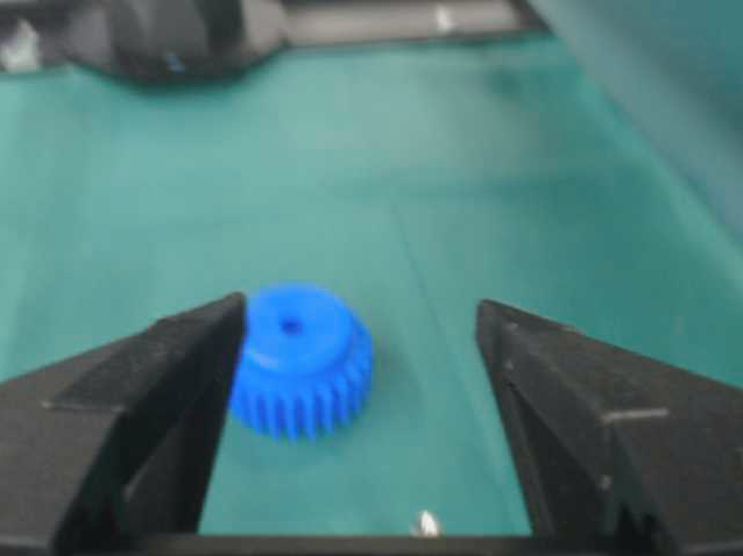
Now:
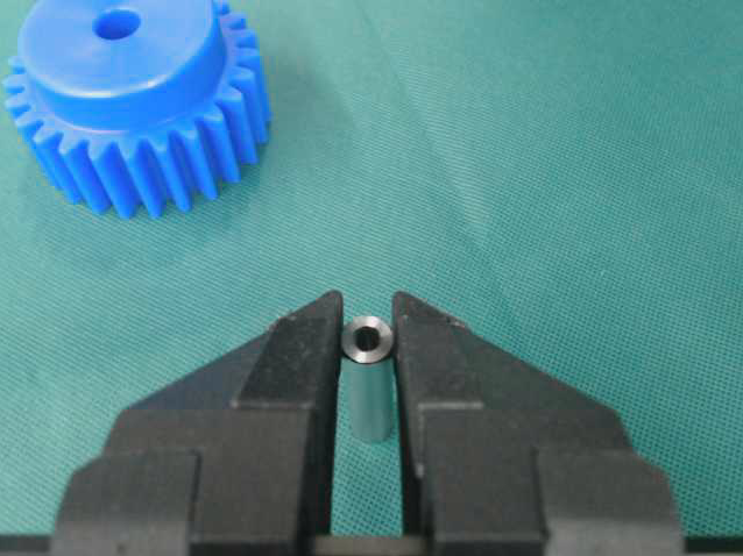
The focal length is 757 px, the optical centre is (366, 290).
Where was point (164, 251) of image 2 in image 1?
[298, 465]
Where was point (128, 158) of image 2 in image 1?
[289, 407]
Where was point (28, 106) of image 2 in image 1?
hidden
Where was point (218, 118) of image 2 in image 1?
[343, 385]
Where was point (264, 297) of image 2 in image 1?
[360, 502]
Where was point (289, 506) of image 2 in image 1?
on the gripper
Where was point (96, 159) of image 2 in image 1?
[270, 406]
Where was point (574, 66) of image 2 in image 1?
hidden
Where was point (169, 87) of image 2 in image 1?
[320, 367]
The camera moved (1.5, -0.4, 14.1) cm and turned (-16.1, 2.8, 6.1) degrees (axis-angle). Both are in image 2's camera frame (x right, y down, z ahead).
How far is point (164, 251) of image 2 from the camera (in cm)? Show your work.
Same point in image 1: (298, 465)
Lens distortion: small
With the camera's turn undone = (298, 465) rotated by (16.1, -2.8, -6.1) degrees = (270, 258)
Parallax in x = 270 - 164 = 106 px
Pixels from centre = 270 - 366 = -96 px
Depth = (focal length * move right - pixels from centre * move ahead) / parallax = (757 * 1.5 - (-96) * 14.1) / 106 = (1135.5 - (-1353.6)) / 106 = 2489.1 / 106 = 23.5 cm
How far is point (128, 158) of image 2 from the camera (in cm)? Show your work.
Same point in image 1: (289, 407)
Lens distortion: small
With the camera's turn undone = (289, 407) rotated by (16.1, -2.8, -6.1) degrees = (253, 203)
Parallax in x = 253 - 128 = 125 px
Pixels from centre = 253 - 366 = -113 px
Depth = (focal length * move right - pixels from centre * move ahead) / parallax = (757 * 1.5 - (-113) * 14.1) / 125 = (1135.5 - (-1593.3)) / 125 = 2728.8 / 125 = 21.8 cm
